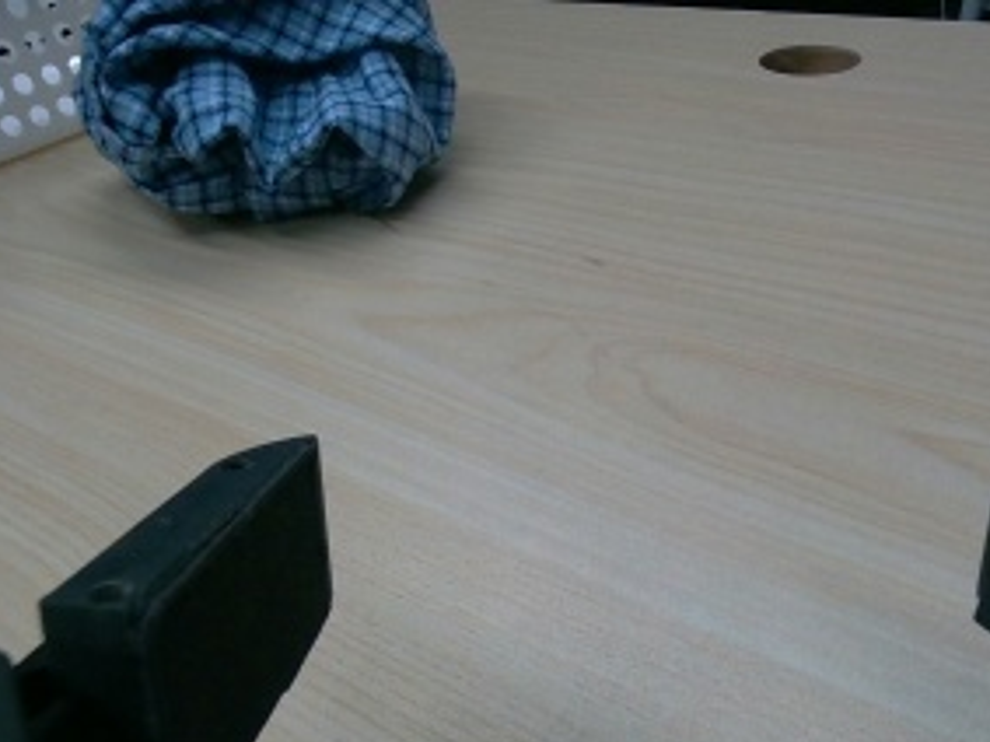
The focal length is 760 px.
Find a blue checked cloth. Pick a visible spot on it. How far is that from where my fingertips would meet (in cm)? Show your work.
Where the fingertips would meet: pixel (643, 464), depth: about 11.2 cm
Blue checked cloth: pixel (267, 106), depth: about 27.0 cm
Ahead = object depth - fingertip depth = 27.0 - 11.2 = 15.8 cm
Right of the fingertips: about -12.1 cm
Down from the fingertips: about -11.8 cm
Distance = sqrt(ahead^2 + right^2 + down^2) = sqrt(15.8^2 + (-12.1)^2 + (-11.8)^2) = 23.1 cm
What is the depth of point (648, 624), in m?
0.143
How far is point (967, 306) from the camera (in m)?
0.210
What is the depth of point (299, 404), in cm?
20.4
